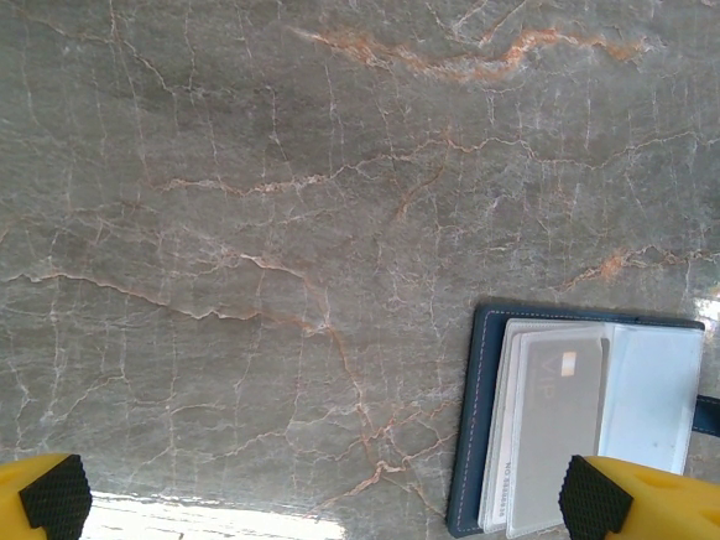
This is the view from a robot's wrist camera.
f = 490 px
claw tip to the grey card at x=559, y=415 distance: 17 cm.
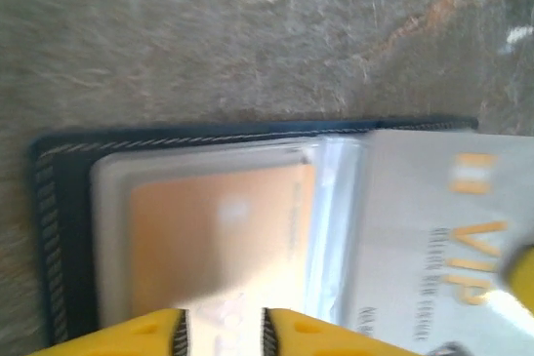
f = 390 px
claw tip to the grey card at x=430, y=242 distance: 6 cm.
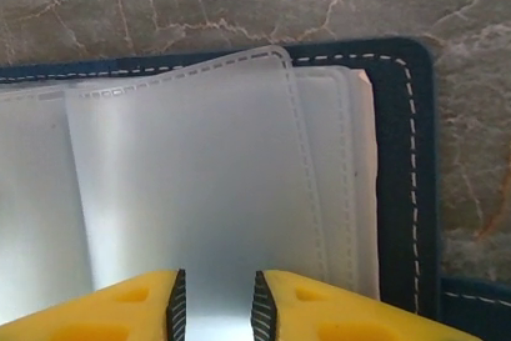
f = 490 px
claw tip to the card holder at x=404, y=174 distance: 4 cm.
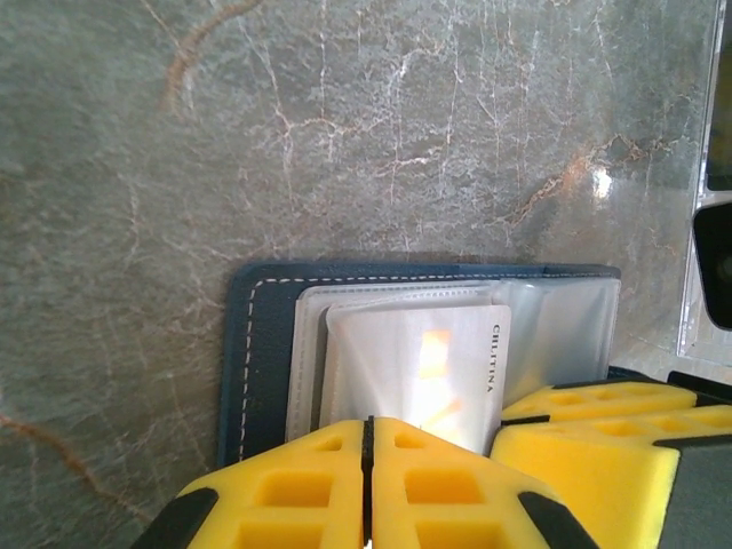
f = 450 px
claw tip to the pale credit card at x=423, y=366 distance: 2 cm.
